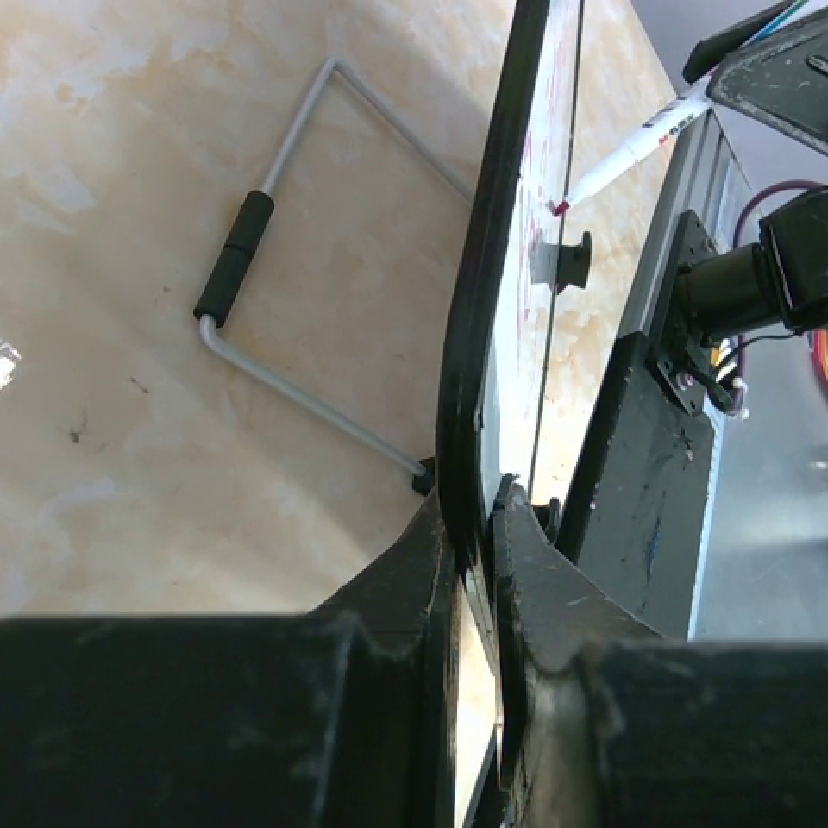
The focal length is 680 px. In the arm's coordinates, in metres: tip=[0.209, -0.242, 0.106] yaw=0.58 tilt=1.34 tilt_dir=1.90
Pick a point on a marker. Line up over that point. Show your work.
Marker: at (666, 125)
Going straight down, the gripper lands at: (252, 551)
Error right in the image ~ 0.078 m
Error up in the image ~ 0.150 m
Image right, in the arm's axes = (cos(yaw), sin(yaw)) = (cos(0.58), sin(0.58)) = (0.836, 0.548)
Image up, in the arm's axes = (-sin(yaw), cos(yaw)) = (-0.548, 0.836)
Move = error right * image right + error up * image up = 0.078 * (0.836, 0.548) + 0.150 * (-0.548, 0.836) = (-0.017, 0.168) m
Goal = tip + move = (0.209, -0.242) + (-0.017, 0.168) = (0.192, -0.074) m
Distance to move = sqrt((-0.017)**2 + 0.168**2) = 0.169 m
Lined up already (within 0.02 m)? 0.169 >= 0.02, so no
